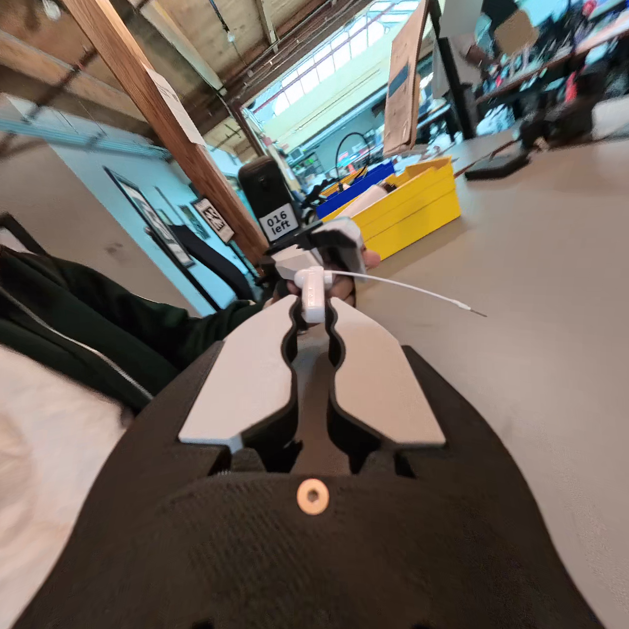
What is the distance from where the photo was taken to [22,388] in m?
0.241

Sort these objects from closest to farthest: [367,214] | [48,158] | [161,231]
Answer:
[367,214] → [161,231] → [48,158]

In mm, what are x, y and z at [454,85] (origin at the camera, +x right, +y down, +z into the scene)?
(674, -1105, 1271)

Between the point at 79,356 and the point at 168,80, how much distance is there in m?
5.791

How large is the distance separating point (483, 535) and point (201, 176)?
2.064 m

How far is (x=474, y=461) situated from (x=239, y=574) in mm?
53

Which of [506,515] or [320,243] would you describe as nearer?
[506,515]

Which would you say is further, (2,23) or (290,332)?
(2,23)

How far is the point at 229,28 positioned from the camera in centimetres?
402.4

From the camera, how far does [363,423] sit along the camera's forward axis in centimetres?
6.9

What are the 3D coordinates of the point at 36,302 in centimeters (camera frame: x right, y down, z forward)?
(-32.3, -1.4, 30.6)

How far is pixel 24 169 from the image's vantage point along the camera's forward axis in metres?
3.135

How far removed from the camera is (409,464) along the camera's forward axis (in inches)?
2.37

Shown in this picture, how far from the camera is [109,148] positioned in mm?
4008

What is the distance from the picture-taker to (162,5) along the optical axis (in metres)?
3.077

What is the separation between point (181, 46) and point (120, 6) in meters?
0.798

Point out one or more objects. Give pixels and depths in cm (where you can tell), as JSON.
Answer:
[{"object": "table", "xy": [527, 306], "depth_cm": 23.5}, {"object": "yellow bin", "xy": [422, 204], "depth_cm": 45.4}, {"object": "blue bin", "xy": [354, 190]}]

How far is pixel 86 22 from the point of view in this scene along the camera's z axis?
4.591ft
